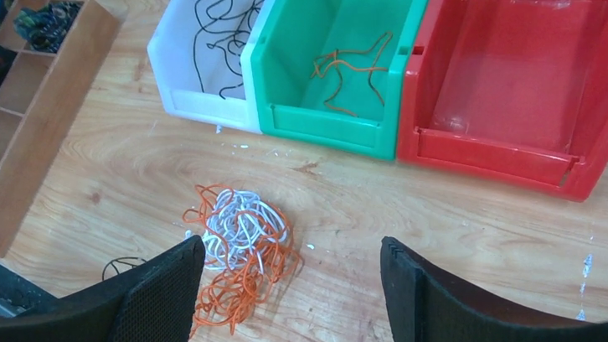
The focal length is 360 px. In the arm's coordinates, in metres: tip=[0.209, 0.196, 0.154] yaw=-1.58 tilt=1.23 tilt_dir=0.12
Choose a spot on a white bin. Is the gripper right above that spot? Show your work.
White bin: pixel (188, 88)
Going straight down, the gripper lands at: (367, 283)
Error right in the image ≈ -0.167 m
Error up in the image ≈ 0.199 m
Image right, in the arm's axes = (cos(yaw), sin(yaw)) = (cos(-1.58), sin(-1.58)) = (-0.009, -1.000)
Image up, in the arm's axes = (-sin(yaw), cos(yaw)) = (1.000, -0.009)
Move = error right × image right + error up × image up = -0.167 × (-0.009, -1.000) + 0.199 × (1.000, -0.009) = (0.201, 0.165) m
Target = tip + move = (0.209, 0.196) + (0.201, 0.165) = (0.410, 0.361) m
Length of the move = √(0.201² + 0.165²) = 0.260 m
Lined up (within 0.02 m)? 0.260 ≥ 0.02, so no
